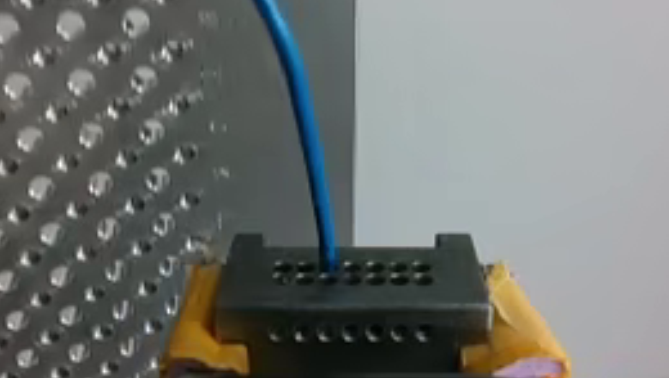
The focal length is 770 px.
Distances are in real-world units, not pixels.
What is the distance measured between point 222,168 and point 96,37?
64 millimetres

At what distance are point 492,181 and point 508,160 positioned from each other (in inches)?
1.46

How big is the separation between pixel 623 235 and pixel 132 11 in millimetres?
1103

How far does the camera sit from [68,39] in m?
0.251

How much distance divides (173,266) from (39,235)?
5.1 centimetres

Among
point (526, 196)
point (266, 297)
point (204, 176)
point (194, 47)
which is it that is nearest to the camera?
point (266, 297)

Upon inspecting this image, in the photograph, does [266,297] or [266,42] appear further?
[266,42]

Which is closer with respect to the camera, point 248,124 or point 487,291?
point 487,291

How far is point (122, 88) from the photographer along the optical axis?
10.33 inches

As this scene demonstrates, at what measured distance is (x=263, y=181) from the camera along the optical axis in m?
0.290

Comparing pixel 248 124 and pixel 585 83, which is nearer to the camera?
pixel 248 124

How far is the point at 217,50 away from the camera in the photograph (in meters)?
0.260

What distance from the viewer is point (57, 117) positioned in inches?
10.43

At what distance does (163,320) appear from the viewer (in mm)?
318

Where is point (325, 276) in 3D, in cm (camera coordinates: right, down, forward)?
(-0.1, 1.4, 12.2)

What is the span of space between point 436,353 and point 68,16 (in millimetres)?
182

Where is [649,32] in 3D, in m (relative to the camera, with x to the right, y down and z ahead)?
(0.414, -0.206, 1.018)

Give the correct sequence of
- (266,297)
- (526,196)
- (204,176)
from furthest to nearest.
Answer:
(526,196)
(204,176)
(266,297)

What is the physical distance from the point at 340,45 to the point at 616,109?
90.5 cm

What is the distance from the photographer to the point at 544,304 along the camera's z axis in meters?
1.264

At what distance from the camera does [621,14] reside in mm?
993

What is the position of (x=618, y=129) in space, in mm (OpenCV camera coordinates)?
(404, -84, 1101)

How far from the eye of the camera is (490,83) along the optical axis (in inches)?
39.77
